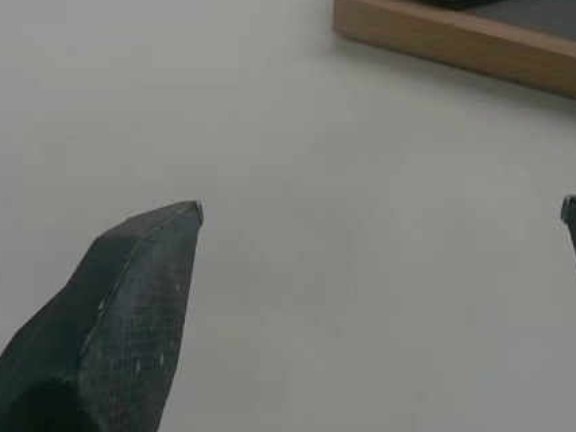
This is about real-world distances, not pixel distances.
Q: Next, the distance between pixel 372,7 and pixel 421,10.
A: Straight line: 2.0 cm.
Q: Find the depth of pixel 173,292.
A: It's about 8.7 cm away.
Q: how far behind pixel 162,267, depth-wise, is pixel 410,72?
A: Depth difference is 13.6 cm.
